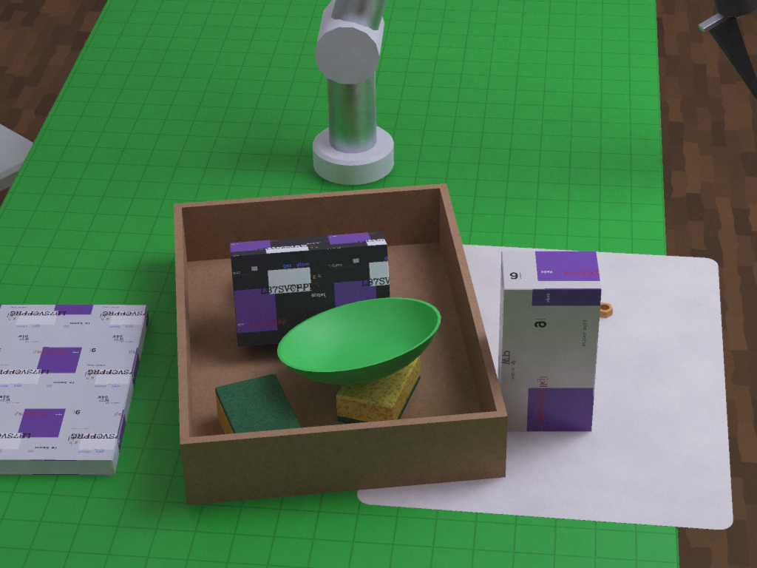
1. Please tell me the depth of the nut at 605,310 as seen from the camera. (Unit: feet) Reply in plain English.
About 6.0 feet.
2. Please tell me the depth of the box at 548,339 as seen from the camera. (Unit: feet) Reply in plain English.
About 5.3 feet.
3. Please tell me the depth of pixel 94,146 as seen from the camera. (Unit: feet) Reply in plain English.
About 7.0 feet.
